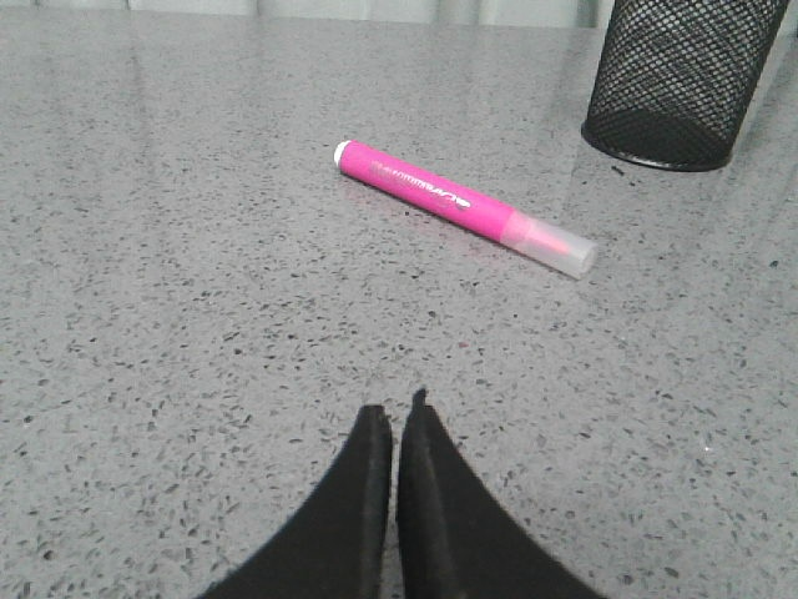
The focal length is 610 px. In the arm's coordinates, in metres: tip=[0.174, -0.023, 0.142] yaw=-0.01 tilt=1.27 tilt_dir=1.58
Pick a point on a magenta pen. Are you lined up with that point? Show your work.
Magenta pen: pixel (469, 209)
Where the gripper would land if lowered straight down: (396, 561)
Error right in the picture ≈ 0.030 m
Error up in the picture ≈ 0.149 m
Picture right, in the arm's axes = (cos(yaw), sin(yaw)) = (cos(-0.01), sin(-0.01)) = (1.000, -0.010)
Picture up, in the arm's axes = (-sin(yaw), cos(yaw)) = (0.010, 1.000)
Move = error right × picture right + error up × picture up = 0.030 × (1.000, -0.010) + 0.149 × (0.010, 1.000) = (0.031, 0.149) m
Goal = tip + move = (0.174, -0.023) + (0.031, 0.149) = (0.205, 0.126) m
Length of the move = √(0.031² + 0.149²) = 0.152 m
Lined up (within 0.02 m)? 0.152 ≥ 0.02, so no
